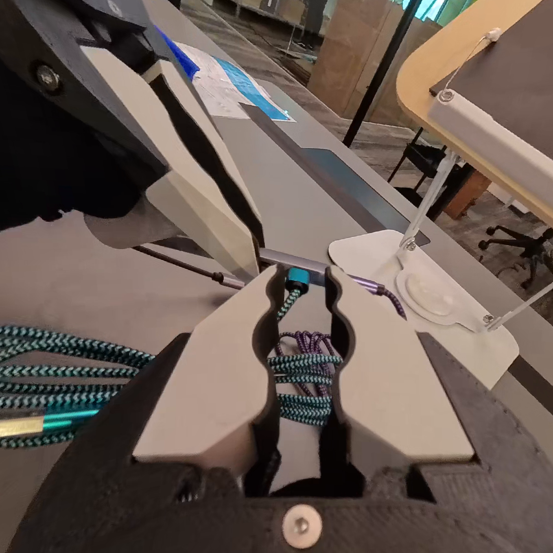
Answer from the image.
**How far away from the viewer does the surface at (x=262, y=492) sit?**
Approximately 0.180 metres.

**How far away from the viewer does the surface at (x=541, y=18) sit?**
Approximately 0.287 metres.

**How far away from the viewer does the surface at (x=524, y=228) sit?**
Approximately 3.076 metres.

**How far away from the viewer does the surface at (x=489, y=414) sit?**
Approximately 0.065 metres.

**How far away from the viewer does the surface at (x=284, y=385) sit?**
Approximately 0.235 metres.

